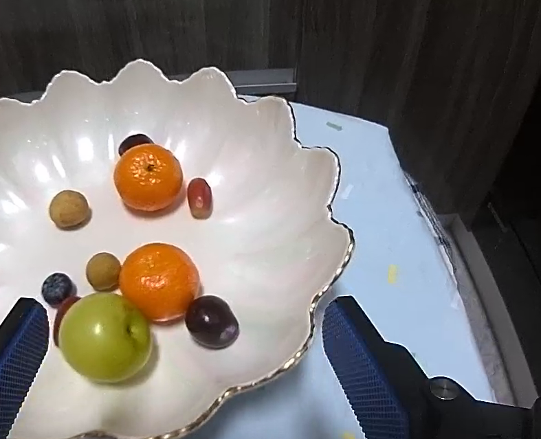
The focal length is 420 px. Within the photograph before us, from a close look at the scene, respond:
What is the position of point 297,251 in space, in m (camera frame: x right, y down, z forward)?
(0.016, 0.019, 0.248)

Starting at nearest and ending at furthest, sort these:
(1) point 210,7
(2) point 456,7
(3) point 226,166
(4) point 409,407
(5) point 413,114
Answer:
(4) point 409,407, (3) point 226,166, (1) point 210,7, (2) point 456,7, (5) point 413,114

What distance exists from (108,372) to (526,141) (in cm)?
70.0

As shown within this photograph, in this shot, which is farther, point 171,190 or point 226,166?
point 226,166

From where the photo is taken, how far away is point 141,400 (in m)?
0.203

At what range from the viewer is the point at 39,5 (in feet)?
1.286

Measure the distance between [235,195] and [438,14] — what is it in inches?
16.30

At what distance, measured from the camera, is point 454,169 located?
0.745 metres

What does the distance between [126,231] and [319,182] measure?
0.444 feet

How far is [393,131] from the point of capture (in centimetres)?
64.7

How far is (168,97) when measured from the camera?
1.030 ft

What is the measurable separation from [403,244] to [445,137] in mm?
466

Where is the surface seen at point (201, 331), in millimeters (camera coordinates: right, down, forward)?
(-36, 60, 221)

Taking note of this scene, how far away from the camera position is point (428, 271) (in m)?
0.273

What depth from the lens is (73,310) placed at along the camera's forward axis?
19.4 centimetres

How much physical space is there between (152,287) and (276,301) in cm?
7.0

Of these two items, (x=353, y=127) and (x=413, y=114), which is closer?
(x=353, y=127)

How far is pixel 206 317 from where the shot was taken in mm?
220

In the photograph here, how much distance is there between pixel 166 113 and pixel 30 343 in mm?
252

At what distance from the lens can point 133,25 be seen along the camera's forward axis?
44.5 centimetres

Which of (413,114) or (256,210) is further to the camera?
(413,114)

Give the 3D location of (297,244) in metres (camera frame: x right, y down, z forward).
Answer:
(0.016, 0.015, 0.250)

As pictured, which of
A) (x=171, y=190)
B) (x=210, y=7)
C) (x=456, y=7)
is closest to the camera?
(x=171, y=190)
